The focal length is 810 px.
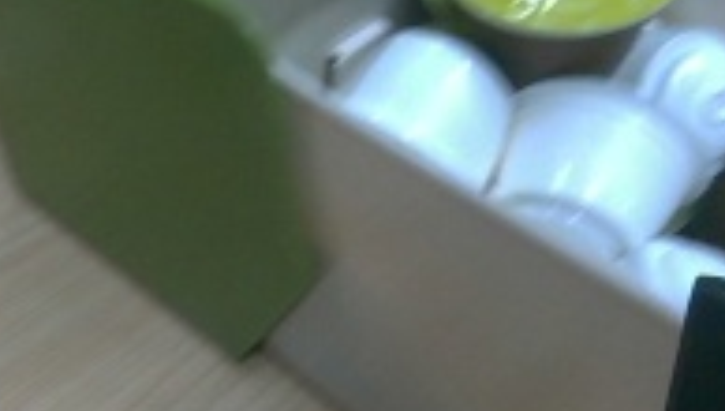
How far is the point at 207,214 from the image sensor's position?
21.4 cm

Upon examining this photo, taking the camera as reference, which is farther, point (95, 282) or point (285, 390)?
point (95, 282)

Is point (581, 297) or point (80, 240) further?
point (80, 240)

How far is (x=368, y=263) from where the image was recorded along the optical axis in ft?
0.62

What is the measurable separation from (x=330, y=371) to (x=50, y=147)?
0.12 metres

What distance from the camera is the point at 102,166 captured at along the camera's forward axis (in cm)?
23.7

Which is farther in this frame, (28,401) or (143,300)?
(143,300)

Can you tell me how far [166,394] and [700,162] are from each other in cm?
16.2

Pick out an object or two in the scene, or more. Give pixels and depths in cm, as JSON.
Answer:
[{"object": "box", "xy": [472, 345], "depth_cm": 18.1}]

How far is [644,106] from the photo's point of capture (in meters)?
0.20

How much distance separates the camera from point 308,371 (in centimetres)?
24.4

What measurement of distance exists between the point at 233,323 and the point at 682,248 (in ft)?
0.40

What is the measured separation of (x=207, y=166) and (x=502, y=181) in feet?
0.24

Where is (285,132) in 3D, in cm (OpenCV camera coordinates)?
(-1.7, -1.5, 17.7)

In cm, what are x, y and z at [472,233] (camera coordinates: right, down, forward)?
(2.0, 0.6, 15.8)

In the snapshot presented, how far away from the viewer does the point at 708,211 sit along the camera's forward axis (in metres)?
0.23

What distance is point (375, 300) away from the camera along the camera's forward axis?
0.20m

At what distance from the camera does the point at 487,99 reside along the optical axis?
20.2 centimetres
